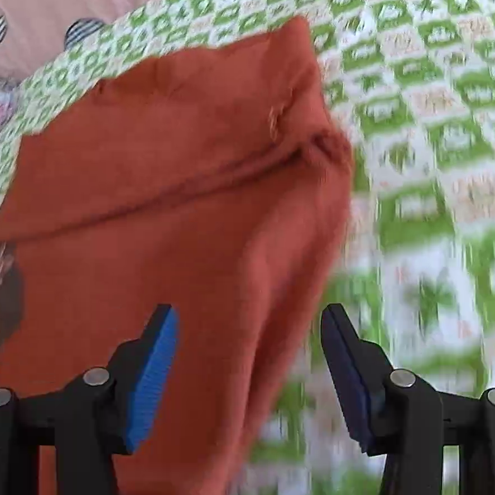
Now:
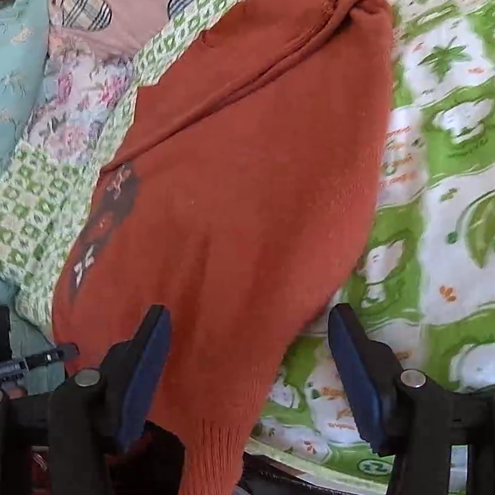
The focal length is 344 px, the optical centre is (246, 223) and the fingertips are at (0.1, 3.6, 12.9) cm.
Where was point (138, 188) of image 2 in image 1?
[24, 291]
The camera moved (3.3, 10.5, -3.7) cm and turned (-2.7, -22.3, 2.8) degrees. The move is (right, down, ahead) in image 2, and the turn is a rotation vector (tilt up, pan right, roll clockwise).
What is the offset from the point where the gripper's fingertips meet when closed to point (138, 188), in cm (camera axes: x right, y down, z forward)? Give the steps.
Match in image 1: (24, 291)
Lens distortion: too large to triangulate
Depth ≈ 35.5 cm
Right of the camera ≈ -11.6 cm
Down from the camera ≈ -3.7 cm
From the fingertips = (right, down, depth) − fingertips = (-11.6, -3.7, 35.5) − (0.1, 3.6, 12.9) = (-11.7, -7.3, 22.6) cm
Would closing now pinch that exact spot? no
